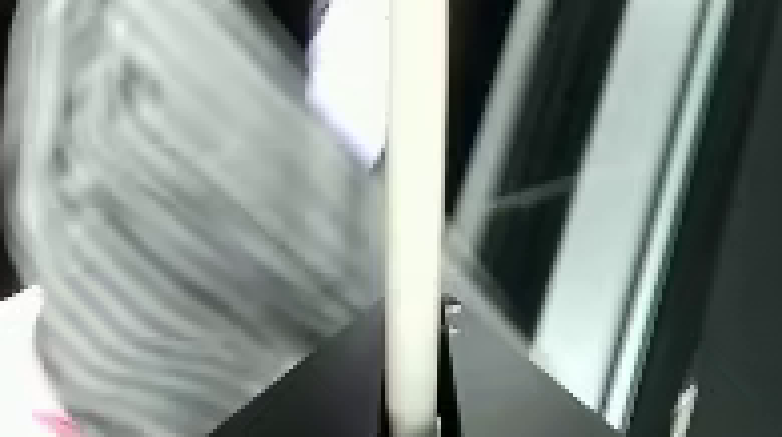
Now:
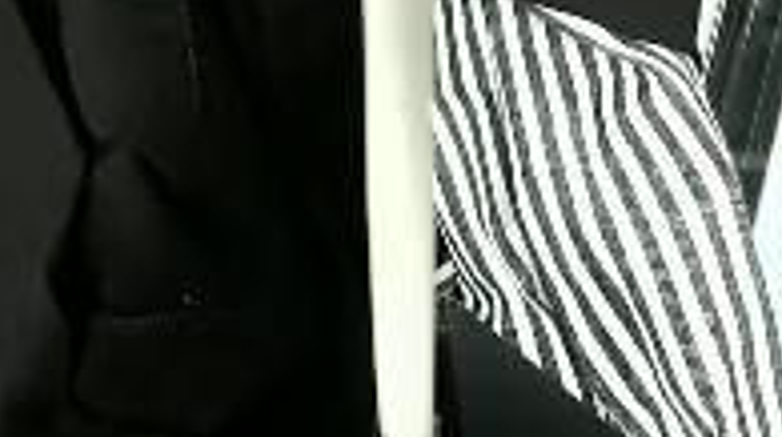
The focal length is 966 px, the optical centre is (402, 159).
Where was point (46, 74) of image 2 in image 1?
out of view
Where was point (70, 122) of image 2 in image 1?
out of view
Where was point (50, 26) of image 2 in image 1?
out of view
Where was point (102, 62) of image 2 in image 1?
out of view
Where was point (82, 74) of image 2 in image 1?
out of view
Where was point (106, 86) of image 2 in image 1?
out of view
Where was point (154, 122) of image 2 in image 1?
out of view
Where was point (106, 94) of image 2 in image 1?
out of view
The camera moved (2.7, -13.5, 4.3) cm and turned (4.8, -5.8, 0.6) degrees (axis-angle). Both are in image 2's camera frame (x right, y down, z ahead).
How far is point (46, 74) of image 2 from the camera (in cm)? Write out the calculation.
Match in image 1: out of view, so can't triangulate
Estimated depth ≈ 27.9 cm
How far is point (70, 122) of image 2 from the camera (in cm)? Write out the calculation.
Match in image 1: out of view, so can't triangulate
Estimated depth ≈ 27.8 cm
